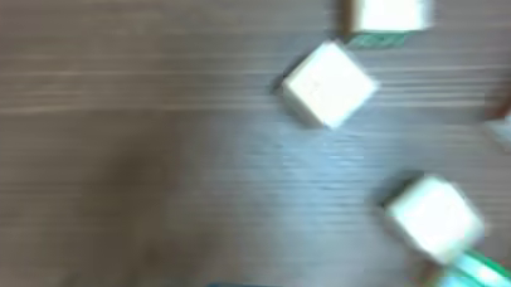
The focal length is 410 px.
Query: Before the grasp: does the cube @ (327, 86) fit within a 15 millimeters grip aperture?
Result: nope
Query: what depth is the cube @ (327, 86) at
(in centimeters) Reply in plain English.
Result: From the lens, the cube @ (327, 86) is about 19.6 centimeters away.
